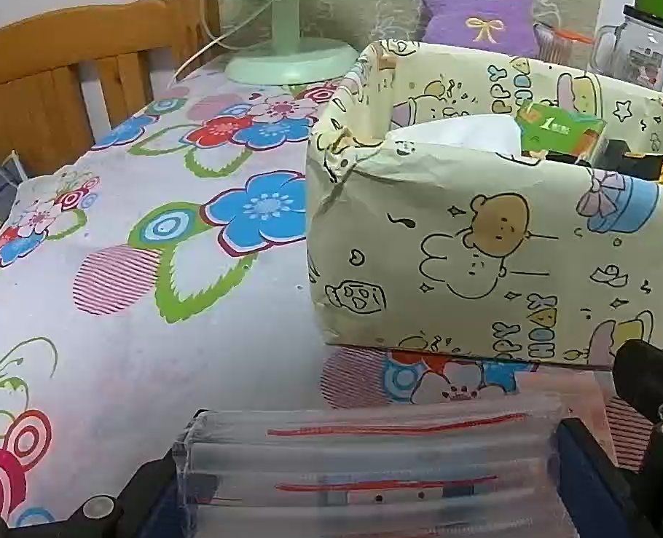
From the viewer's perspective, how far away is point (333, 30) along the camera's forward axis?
59.6 cm

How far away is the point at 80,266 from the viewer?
9.84 inches

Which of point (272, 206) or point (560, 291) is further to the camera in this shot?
point (272, 206)

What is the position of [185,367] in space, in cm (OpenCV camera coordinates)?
(-6.7, 4.4, 19.3)

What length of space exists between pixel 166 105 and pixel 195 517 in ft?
1.51

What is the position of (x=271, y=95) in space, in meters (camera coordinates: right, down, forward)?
(-0.067, -0.186, 0.453)

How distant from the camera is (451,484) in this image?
8.8 cm

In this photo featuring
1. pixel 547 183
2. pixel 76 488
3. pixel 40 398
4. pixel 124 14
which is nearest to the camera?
pixel 547 183

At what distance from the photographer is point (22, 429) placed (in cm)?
16.5

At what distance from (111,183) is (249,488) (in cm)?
30.9

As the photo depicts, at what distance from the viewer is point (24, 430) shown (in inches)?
6.48

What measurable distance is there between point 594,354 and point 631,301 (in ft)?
0.11

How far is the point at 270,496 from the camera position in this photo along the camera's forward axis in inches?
3.32

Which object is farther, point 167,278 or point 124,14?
point 124,14

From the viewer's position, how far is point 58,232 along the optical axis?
28.0cm

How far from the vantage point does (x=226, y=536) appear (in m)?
0.08

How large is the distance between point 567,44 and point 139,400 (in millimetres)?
575

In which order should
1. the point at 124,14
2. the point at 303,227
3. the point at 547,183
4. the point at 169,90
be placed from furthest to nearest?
1. the point at 124,14
2. the point at 169,90
3. the point at 303,227
4. the point at 547,183

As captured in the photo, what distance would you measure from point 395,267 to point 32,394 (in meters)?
0.18

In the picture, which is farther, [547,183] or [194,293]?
[194,293]

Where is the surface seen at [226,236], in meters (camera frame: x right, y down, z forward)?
(-0.063, -0.019, 0.264)

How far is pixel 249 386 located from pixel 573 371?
0.474 ft

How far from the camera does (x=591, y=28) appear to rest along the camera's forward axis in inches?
19.87
